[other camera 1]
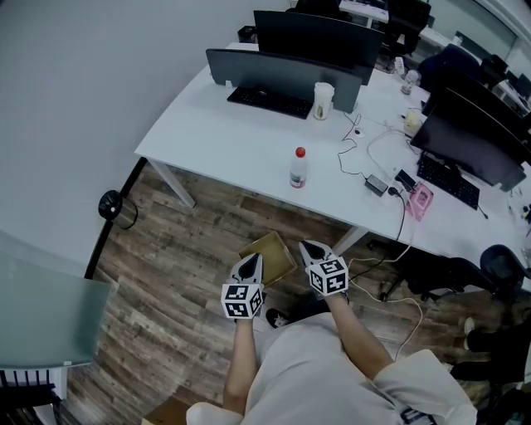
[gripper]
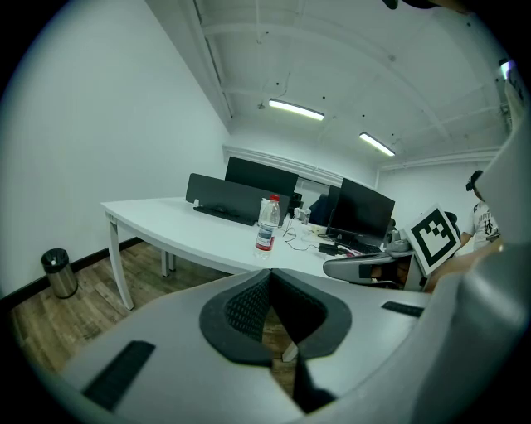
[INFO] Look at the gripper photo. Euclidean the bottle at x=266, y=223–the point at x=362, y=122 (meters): 3.68
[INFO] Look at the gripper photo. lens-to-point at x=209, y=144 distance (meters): 2.47
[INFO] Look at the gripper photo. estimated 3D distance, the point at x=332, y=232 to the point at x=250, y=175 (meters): 0.83
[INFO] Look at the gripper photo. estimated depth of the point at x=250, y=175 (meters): 1.02
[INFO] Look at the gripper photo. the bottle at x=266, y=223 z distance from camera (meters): 0.41
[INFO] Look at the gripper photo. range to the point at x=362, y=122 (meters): 2.24
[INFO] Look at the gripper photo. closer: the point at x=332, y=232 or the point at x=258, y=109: point at x=332, y=232
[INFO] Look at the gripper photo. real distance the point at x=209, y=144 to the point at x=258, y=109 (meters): 1.80
